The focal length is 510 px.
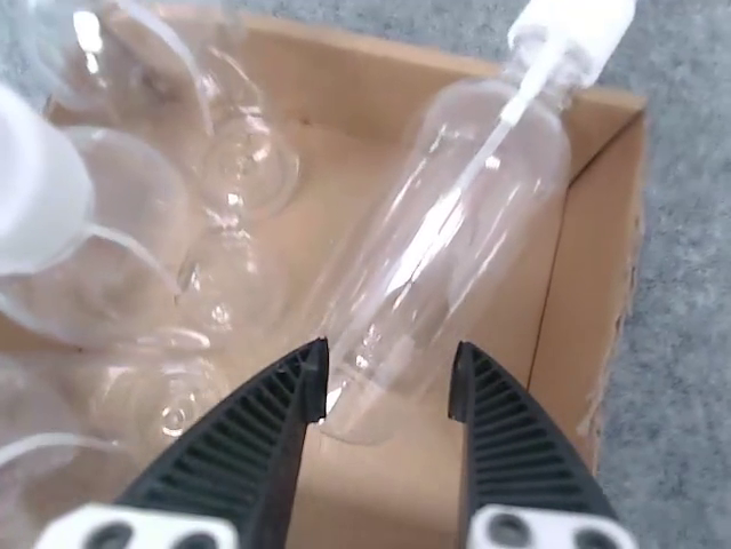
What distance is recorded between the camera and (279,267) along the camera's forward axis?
0.185 metres

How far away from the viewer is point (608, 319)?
0.437 feet

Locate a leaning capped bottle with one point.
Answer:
(457, 219)

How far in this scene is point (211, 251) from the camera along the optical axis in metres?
0.190

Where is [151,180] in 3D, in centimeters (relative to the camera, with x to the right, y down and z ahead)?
(-8.1, -3.4, 18.6)

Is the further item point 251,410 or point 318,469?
point 318,469

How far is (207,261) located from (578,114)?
0.440 ft

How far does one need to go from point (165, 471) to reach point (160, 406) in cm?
9.9

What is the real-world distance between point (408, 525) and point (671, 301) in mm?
117

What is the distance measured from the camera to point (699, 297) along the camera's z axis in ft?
0.589

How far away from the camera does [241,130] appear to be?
199 millimetres

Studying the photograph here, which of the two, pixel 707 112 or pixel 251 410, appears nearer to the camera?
pixel 251 410

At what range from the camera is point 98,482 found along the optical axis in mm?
169

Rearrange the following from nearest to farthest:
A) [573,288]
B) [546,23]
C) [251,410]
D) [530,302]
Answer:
[251,410]
[546,23]
[573,288]
[530,302]

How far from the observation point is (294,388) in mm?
109

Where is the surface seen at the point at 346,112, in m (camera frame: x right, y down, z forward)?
(-0.011, -0.057, 0.180)

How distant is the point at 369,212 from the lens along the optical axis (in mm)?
188

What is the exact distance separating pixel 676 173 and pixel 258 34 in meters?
0.153
